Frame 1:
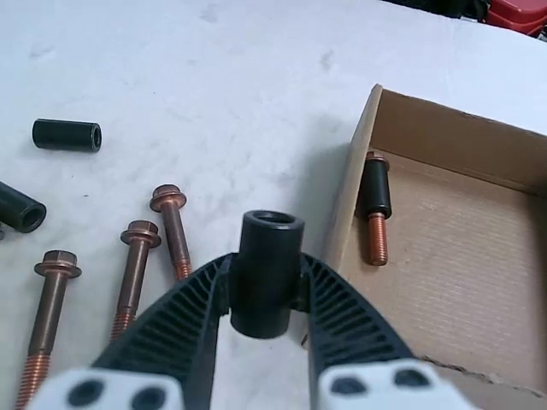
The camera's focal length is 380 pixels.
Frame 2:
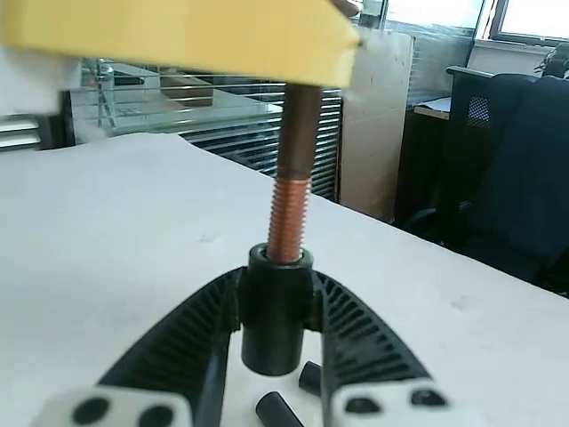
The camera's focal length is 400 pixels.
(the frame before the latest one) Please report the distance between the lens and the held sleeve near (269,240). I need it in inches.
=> 4.6 inches
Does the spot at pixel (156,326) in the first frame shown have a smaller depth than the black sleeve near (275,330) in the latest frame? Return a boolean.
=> True
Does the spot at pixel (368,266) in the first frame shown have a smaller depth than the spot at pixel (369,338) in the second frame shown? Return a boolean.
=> False
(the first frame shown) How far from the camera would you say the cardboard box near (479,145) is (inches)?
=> 9.7 inches
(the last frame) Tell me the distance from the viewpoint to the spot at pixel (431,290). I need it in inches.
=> 15.9 inches
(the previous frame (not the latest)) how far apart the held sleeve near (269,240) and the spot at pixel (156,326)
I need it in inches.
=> 1.6 inches
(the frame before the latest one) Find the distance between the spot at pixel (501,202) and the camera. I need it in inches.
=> 10.5 inches
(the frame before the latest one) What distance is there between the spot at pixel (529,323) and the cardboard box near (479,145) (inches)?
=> 4.3 inches
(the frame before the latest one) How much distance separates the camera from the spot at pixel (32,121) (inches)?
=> 10.0 inches
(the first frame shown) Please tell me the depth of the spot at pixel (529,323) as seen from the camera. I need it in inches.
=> 8.7 inches
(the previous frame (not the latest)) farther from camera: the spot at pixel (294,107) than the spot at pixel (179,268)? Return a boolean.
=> True
